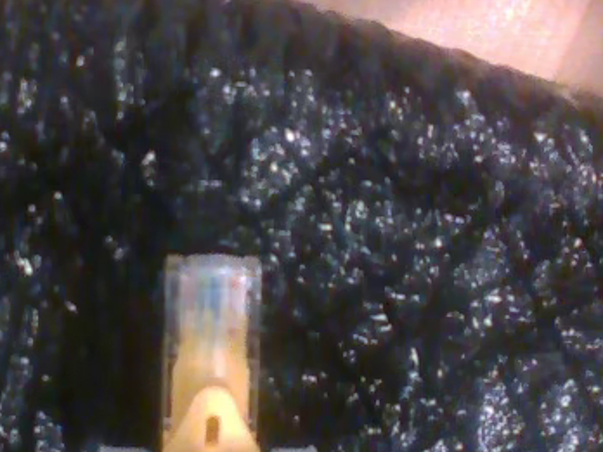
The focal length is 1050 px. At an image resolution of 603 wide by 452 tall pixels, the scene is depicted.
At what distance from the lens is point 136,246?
128 millimetres

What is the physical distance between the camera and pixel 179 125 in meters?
0.12

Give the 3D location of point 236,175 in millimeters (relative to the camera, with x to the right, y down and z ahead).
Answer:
(-8, -6, 127)

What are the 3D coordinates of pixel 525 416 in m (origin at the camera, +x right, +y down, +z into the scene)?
(0.031, 0.026, 0.149)

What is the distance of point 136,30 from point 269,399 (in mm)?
53

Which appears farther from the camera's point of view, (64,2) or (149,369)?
(149,369)

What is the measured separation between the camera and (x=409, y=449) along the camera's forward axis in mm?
148

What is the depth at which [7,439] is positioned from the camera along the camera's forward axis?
0.14 metres

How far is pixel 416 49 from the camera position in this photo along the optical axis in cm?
12.8

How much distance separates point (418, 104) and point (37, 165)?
4.6cm

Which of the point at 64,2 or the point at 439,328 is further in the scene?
the point at 439,328

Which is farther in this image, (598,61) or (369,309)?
(598,61)

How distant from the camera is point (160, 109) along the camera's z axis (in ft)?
0.40

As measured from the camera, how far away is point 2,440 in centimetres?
13.6

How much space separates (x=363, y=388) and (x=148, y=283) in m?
0.03

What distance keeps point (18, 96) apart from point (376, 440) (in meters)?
0.07

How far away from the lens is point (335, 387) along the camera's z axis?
5.59 inches

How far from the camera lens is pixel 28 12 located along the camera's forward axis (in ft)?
0.38

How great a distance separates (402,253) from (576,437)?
0.04m

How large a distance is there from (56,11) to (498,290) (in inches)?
2.61

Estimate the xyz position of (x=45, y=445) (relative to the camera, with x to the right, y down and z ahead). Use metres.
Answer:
(-0.034, 0.029, 0.138)

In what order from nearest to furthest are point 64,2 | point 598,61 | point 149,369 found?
point 64,2, point 149,369, point 598,61

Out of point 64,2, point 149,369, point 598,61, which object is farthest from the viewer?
point 598,61
